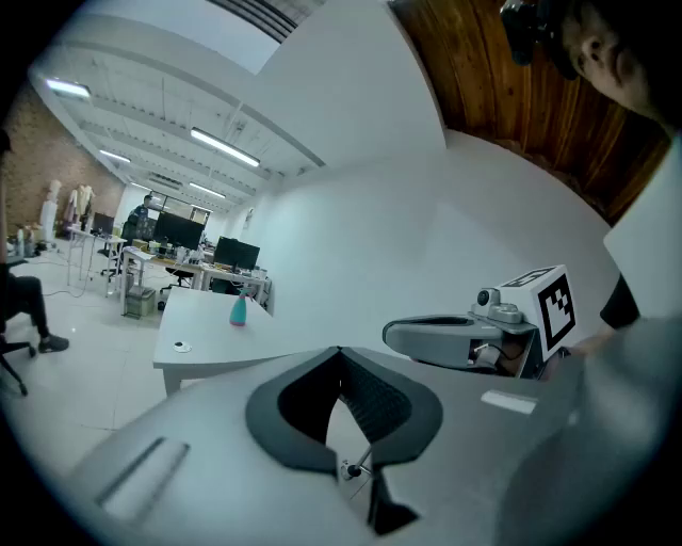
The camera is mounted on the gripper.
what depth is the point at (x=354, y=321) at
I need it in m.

1.38 m

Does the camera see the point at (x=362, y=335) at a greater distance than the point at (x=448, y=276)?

yes

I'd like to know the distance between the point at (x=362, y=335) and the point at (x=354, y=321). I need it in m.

0.14 m

